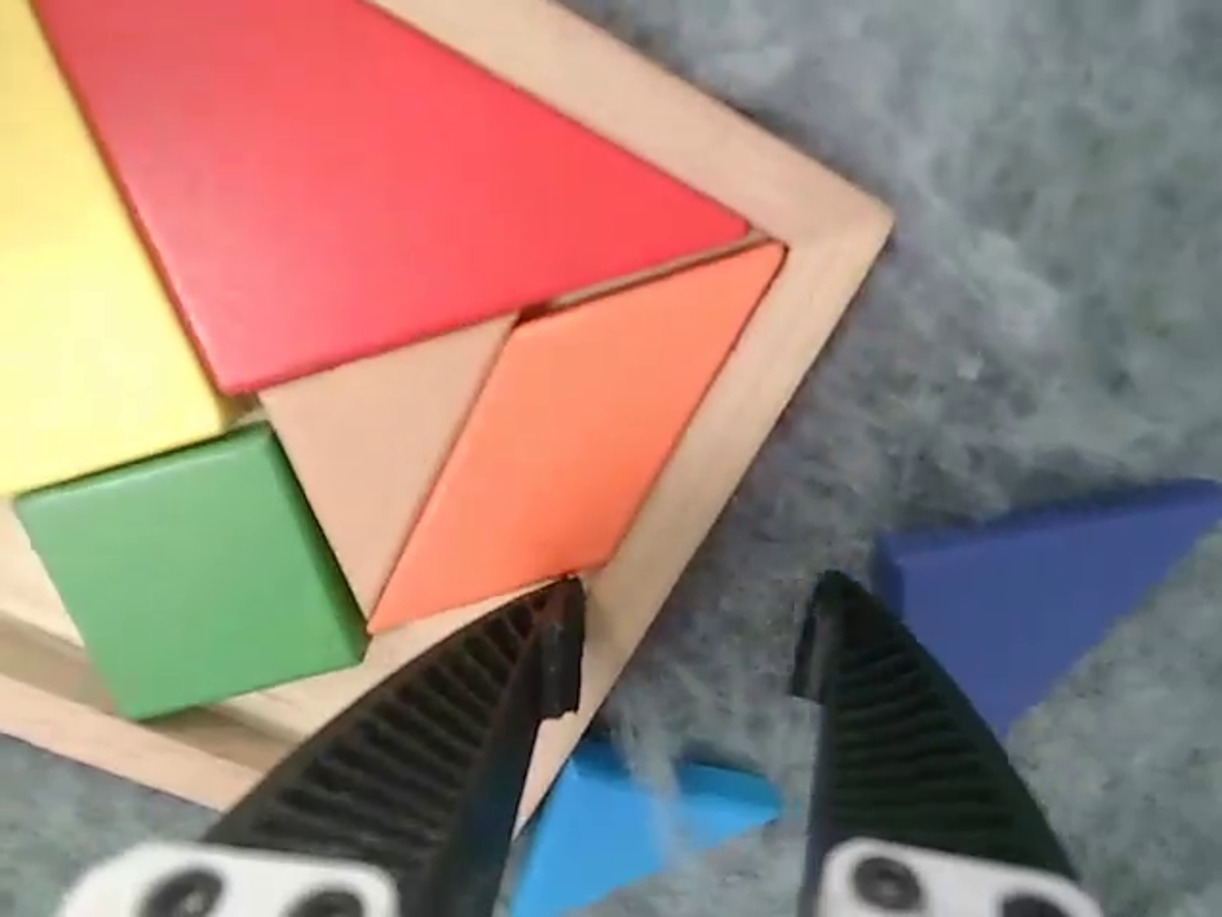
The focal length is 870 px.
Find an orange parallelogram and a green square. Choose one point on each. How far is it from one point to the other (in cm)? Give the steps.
Orange parallelogram: pixel (590, 428), depth ≈ 11.4 cm
Green square: pixel (182, 564), depth ≈ 12.0 cm
Gap across the image ≈ 5.9 cm
Depth gap = 12.0 - 11.4 = 0.6 cm
Total distance = √(gap across the image² + depth gap²) = √(5.9² + 0.6²) = 5.9 cm
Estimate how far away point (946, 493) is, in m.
0.123
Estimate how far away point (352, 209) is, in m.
0.105
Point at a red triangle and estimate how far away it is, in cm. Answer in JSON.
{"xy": [363, 170], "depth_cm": 10.3}
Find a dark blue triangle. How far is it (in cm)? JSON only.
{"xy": [1032, 583], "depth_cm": 11.9}
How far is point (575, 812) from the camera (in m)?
0.134
